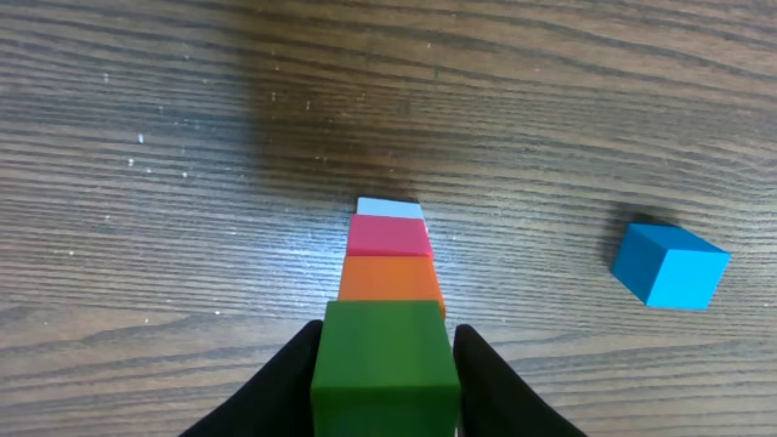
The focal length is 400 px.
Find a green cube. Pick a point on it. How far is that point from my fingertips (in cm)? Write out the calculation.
Where the fingertips would meet: pixel (387, 345), depth ≈ 9.9 cm
Green cube: pixel (384, 390), depth ≈ 7.0 cm
Forward = object depth - fingertip depth = 7.0 - 9.9 = -2.9 cm
Right of the fingertips ≈ -0.1 cm
Down from the fingertips ≈ -0.1 cm
Total distance = sqrt(forward^2 + right^2 + down^2) = sqrt((-2.9)^2 + (-0.1)^2 + (-0.1)^2) = 2.9 cm
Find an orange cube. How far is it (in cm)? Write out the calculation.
Position in the image: (381, 278)
Opposite edges: (342, 271), (438, 287)
Size in pixels = sqrt((438 - 342)^2 + (287 - 271)^2) = 97 px
Real size ≈ 2.6 cm
Distance from the camera = focal length * real size / size in pixels = 400 * 2.6 / 97 = 10.7 cm
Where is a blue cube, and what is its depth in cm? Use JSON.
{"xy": [670, 265], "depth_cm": 15.2}
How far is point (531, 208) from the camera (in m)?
0.17
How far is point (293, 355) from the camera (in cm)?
8.0
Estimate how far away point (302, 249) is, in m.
0.17
